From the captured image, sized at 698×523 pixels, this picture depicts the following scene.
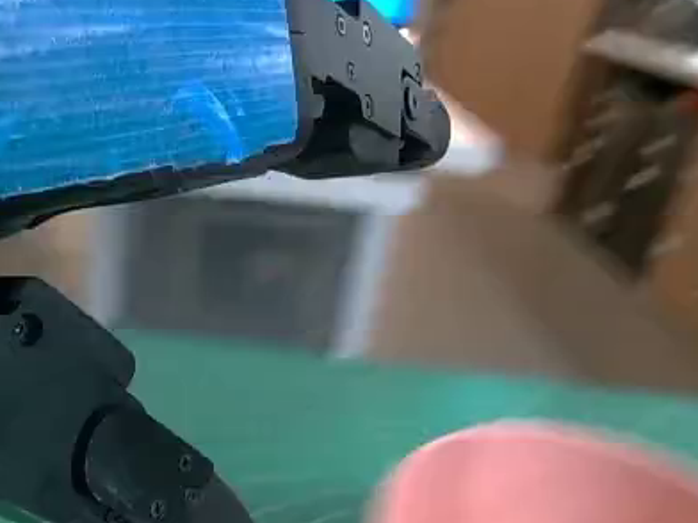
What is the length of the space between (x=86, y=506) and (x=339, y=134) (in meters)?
0.069

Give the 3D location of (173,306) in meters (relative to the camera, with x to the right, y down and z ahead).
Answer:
(-0.331, 0.085, 1.295)

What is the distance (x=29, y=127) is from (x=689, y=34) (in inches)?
134.10

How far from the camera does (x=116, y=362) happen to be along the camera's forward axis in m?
0.092

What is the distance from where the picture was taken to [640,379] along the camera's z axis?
2.055 m

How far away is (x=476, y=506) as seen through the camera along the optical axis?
346 mm

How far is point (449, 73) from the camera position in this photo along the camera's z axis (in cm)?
376.8

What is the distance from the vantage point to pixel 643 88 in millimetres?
2892

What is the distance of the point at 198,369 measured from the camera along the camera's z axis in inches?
20.28

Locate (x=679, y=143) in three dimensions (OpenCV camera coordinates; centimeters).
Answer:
(120.1, -43.1, 262.5)

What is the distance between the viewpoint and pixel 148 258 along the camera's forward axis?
1.263 metres

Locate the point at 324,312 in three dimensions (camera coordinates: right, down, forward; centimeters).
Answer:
(-4.8, 9.7, 133.5)

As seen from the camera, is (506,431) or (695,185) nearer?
(506,431)

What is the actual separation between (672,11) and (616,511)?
3197 millimetres

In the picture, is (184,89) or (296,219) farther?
(296,219)

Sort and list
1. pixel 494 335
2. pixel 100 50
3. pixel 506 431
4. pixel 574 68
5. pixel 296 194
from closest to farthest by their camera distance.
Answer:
pixel 100 50 < pixel 506 431 < pixel 296 194 < pixel 494 335 < pixel 574 68

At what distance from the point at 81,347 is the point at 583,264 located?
294.3cm

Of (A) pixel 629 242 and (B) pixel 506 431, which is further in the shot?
(A) pixel 629 242

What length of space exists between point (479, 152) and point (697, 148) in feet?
5.264

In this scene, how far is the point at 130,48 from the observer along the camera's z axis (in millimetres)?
64

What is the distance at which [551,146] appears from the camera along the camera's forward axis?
11.724 ft

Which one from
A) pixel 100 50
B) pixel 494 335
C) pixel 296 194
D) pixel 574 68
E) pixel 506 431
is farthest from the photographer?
pixel 574 68

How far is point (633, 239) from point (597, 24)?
110.3 centimetres
